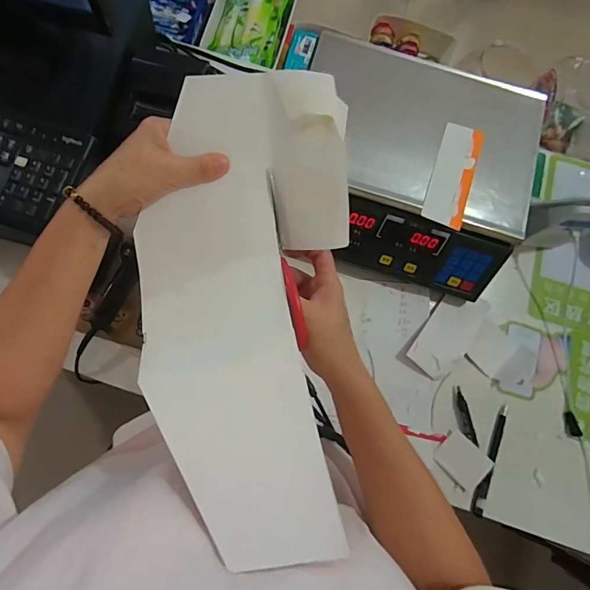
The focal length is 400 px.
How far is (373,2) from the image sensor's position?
158.3cm

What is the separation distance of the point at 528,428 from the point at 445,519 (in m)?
0.361

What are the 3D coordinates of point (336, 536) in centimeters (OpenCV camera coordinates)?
(1.9, 13.0, 23.8)

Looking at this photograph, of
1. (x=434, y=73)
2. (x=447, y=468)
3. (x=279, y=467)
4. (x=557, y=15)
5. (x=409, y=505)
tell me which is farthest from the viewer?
(x=557, y=15)

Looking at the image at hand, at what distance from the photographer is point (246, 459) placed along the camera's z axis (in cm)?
26.9

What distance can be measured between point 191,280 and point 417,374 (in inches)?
16.63

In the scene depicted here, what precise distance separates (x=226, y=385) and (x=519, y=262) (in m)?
0.577

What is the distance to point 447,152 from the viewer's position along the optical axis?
1.885 feet

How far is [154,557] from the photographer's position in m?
0.213

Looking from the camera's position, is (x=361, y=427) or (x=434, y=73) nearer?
(x=361, y=427)

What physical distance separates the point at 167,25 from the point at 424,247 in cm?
62.4

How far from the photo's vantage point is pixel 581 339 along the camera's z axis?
696 millimetres

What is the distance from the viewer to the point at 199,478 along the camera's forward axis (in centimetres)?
25.5

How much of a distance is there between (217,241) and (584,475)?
64.5cm

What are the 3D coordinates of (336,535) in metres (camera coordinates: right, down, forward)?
(0.019, 0.130, 0.238)

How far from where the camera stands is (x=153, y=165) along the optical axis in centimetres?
30.0

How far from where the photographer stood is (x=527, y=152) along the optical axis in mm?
579

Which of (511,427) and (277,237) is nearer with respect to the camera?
(277,237)

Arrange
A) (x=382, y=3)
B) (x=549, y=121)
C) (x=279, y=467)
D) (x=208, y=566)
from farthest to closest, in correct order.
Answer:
(x=382, y=3) → (x=549, y=121) → (x=279, y=467) → (x=208, y=566)

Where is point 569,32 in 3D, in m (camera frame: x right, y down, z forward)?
(1.214, -1.196, 1.913)

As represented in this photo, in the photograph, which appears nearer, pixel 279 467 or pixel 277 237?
pixel 279 467

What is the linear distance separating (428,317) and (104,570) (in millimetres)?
556

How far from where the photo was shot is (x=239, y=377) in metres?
0.313
